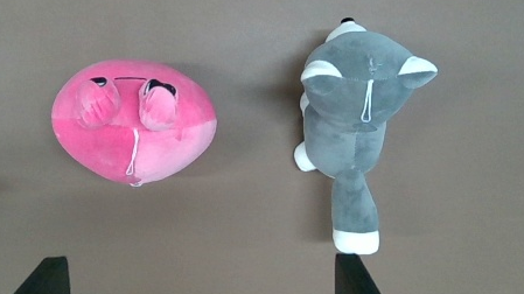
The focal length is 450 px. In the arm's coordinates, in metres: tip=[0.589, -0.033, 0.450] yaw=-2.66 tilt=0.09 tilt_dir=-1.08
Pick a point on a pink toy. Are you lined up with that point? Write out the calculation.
Pink toy: at (135, 124)
Going straight down, the gripper lands at: (222, 135)
Error right in the picture ≈ -0.085 m
Error up in the picture ≈ 0.030 m
Picture right, in the arm's axes = (cos(yaw), sin(yaw)) = (cos(-2.66), sin(-2.66)) = (-0.886, -0.463)
Picture up, in the arm's axes = (-sin(yaw), cos(yaw)) = (0.463, -0.886)
Move = error right * picture right + error up * picture up = -0.085 * (-0.886, -0.463) + 0.030 * (0.463, -0.886) = (0.089, 0.013) m
New position = tip + move = (0.589, -0.033) + (0.089, 0.013) = (0.678, -0.020) m
Distance to move = sqrt(0.089^2 + 0.013^2) = 0.090 m
Lined up (within 0.02 m)? 0.090 >= 0.02, so no
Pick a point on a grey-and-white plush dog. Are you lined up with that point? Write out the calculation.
Grey-and-white plush dog: at (361, 114)
Going straight down, the gripper lands at: (222, 135)
Error right in the picture ≈ 0.150 m
Error up in the picture ≈ 0.033 m
Picture right, in the arm's axes = (cos(yaw), sin(yaw)) = (cos(-2.66), sin(-2.66)) = (-0.886, -0.463)
Picture up, in the arm's axes = (-sin(yaw), cos(yaw)) = (0.463, -0.886)
Move = error right * picture right + error up * picture up = 0.150 * (-0.886, -0.463) + 0.033 * (0.463, -0.886) = (-0.118, -0.099) m
New position = tip + move = (0.589, -0.033) + (-0.118, -0.099) = (0.471, -0.132) m
Distance to move = sqrt((-0.118)^2 + (-0.099)^2) = 0.154 m
Lined up (within 0.02 m)? 0.154 >= 0.02, so no
